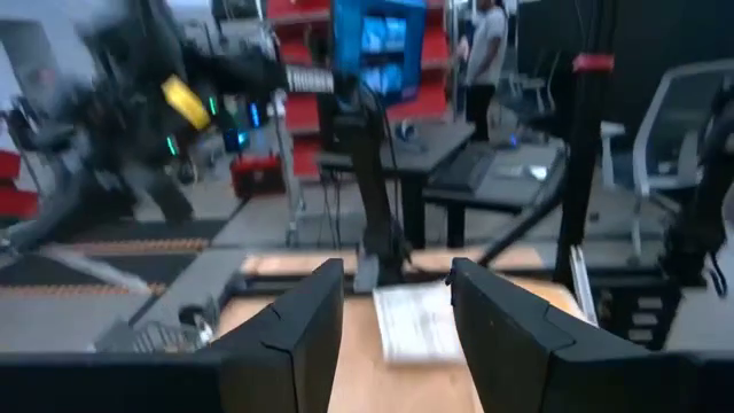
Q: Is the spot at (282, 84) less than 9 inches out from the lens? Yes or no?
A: No
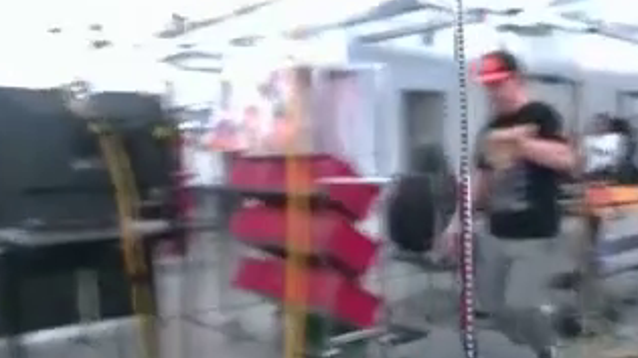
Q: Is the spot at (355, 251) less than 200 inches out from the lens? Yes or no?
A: Yes
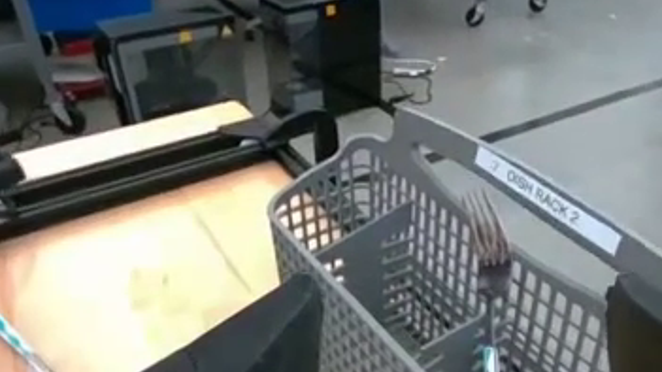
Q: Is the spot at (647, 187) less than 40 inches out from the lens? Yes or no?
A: No
